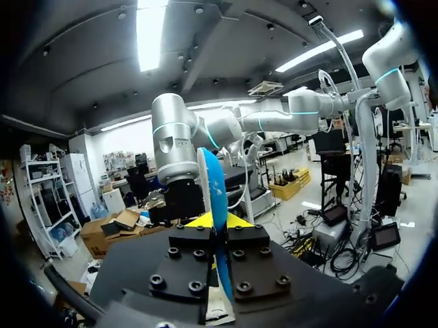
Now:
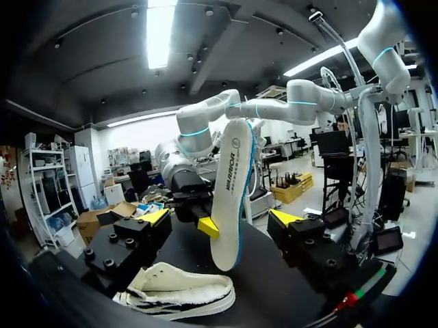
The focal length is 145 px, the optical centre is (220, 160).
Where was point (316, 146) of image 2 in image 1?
[312, 141]
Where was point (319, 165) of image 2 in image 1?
[315, 160]
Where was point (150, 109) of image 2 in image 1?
[143, 111]
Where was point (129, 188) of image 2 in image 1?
[128, 192]
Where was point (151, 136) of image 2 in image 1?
[146, 138]
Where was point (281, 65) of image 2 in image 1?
[273, 61]
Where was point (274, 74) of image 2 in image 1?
[266, 70]
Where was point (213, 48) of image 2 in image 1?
[203, 46]
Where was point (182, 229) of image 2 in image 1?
hidden
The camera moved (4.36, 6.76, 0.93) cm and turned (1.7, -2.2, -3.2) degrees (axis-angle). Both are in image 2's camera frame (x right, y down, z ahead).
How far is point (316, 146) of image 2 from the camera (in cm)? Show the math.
In image 1: (312, 141)
Lens distortion: too large to triangulate
Estimated depth ≈ 343.1 cm
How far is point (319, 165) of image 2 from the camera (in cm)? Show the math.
In image 1: (315, 160)
Lens distortion: too large to triangulate
Estimated depth ≈ 350.4 cm
